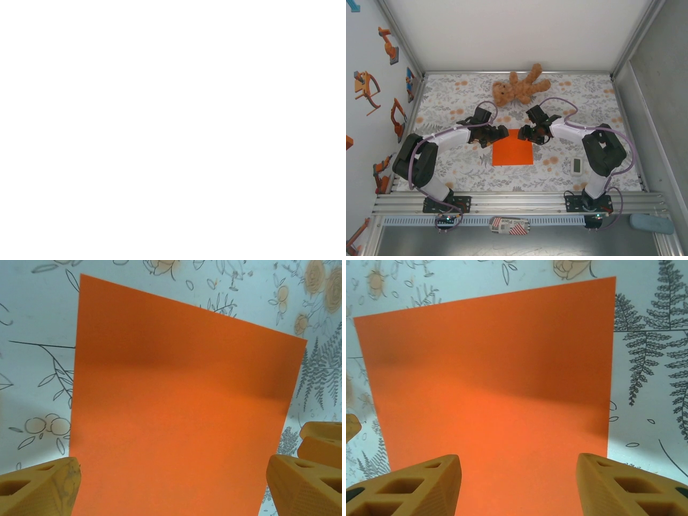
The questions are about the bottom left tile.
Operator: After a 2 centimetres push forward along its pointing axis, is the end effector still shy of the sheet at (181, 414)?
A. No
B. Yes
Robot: B
